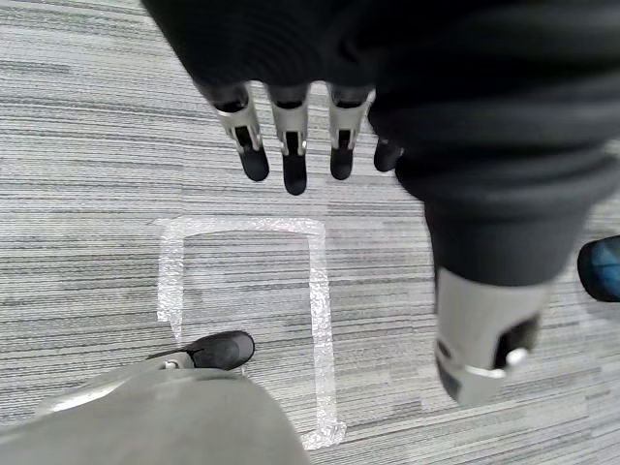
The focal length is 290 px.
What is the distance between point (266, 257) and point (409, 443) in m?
0.468

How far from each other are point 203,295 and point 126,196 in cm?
22.2

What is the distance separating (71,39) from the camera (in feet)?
1.734

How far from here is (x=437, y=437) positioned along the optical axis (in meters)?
0.603

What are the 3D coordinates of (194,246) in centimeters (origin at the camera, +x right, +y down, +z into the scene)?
(-22.7, 1.3, 53.3)

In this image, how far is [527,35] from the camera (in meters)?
0.040

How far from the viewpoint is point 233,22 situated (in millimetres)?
54

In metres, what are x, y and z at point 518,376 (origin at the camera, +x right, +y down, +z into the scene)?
(0.465, 0.319, 0.680)

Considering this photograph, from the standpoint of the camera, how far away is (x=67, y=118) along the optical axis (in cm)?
51.0

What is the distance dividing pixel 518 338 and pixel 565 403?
93.7 centimetres

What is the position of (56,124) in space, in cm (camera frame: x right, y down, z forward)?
(-45.3, -19.8, 50.4)

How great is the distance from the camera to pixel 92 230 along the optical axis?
497mm

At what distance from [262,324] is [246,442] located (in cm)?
39.5

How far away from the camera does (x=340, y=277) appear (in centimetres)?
59.6

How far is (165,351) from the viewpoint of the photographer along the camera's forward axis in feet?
1.632

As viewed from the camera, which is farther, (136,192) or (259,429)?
(136,192)

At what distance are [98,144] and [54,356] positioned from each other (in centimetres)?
35.7

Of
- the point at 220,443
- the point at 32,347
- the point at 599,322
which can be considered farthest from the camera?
the point at 599,322

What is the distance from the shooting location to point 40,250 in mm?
475

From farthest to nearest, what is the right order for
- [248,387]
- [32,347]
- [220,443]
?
[32,347] > [248,387] > [220,443]

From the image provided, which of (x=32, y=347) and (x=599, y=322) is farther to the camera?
(x=599, y=322)

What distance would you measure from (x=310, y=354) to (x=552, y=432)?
0.627m
